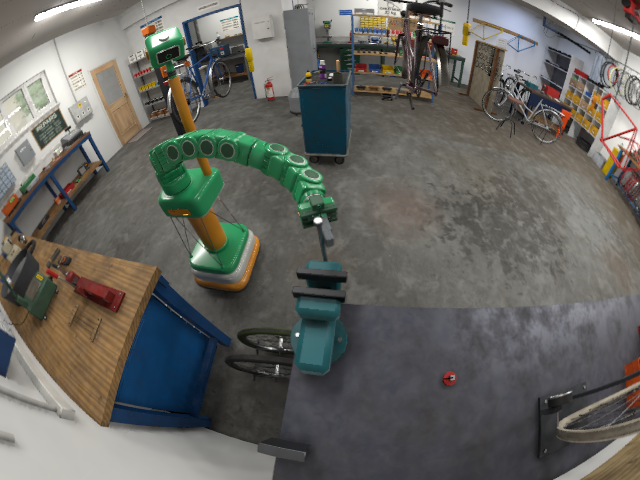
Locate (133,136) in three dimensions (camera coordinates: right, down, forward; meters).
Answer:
(-4.446, -2.468, 4.310)

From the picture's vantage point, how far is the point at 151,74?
3.887 m

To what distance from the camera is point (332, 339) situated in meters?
0.535

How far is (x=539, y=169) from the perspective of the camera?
2.567 metres

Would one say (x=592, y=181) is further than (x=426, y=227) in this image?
Yes

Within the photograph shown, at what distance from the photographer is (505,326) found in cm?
57.7

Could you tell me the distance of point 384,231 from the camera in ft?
6.512

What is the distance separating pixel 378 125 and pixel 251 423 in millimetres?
3688

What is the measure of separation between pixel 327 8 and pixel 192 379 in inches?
299.26

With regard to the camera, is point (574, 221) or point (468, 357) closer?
point (468, 357)

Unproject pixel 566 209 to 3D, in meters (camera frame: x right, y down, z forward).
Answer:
(3.220, -0.398, 2.036)

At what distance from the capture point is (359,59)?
5.016 metres

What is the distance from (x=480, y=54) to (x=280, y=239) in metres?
5.762

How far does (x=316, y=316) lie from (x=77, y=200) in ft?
16.861

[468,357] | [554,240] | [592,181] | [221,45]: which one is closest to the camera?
[468,357]

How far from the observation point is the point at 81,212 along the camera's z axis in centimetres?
263.9

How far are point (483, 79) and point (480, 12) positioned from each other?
2.713 meters

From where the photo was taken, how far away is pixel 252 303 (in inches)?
64.91

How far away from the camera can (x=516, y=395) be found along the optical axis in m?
0.439

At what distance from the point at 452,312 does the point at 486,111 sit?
4.923 m

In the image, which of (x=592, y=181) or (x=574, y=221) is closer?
(x=574, y=221)

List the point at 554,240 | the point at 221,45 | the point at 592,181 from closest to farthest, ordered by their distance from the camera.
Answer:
the point at 554,240 < the point at 592,181 < the point at 221,45

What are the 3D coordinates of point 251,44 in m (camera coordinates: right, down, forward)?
(-1.305, -3.724, 3.517)
